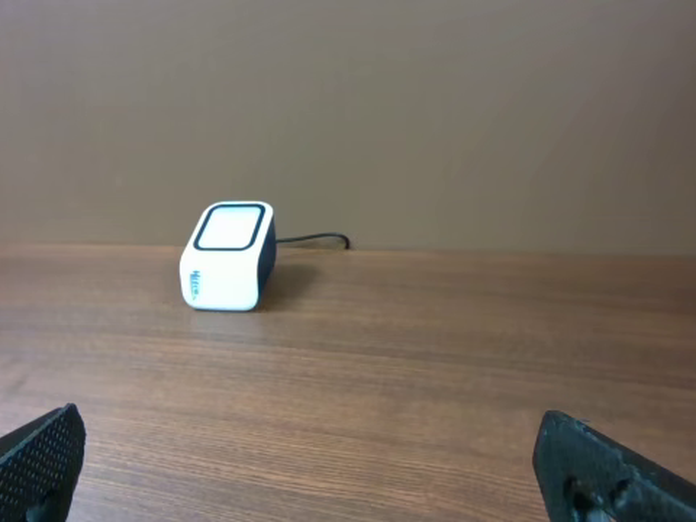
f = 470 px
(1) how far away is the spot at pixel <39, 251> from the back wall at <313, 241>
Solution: The distance of the back wall at <313, 241> from the spot at pixel <39, 251> is about 17.2 inches.
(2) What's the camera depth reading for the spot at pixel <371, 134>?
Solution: The picture puts the spot at pixel <371, 134> at a depth of 23.0 inches.
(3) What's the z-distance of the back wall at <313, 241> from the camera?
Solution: The back wall at <313, 241> has a depth from the camera of 26.0 inches.
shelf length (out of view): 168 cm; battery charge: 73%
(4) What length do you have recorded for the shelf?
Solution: 168 cm
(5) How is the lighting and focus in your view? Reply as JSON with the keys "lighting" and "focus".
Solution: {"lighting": "soft and moderate", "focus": "slightly soft"}
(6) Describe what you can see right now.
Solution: A small white, box-like object with rounded corners and a dark side sits on a brown wood-grain surface, with a thin black cord beside it. Behind it is a plain grey-brown wall. The dark tips of my gripper show at the lower left and lower right corners.
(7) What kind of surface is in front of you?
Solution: It is a flat brown surface with a wood grain.
